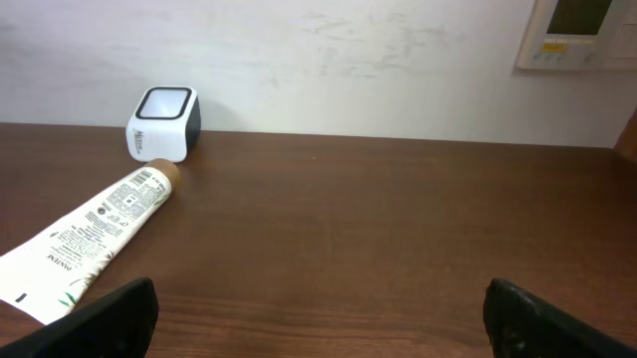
closer_to_gripper the white tube @ <52, 268> vs the tan cap @ <162, 164> = the white tube
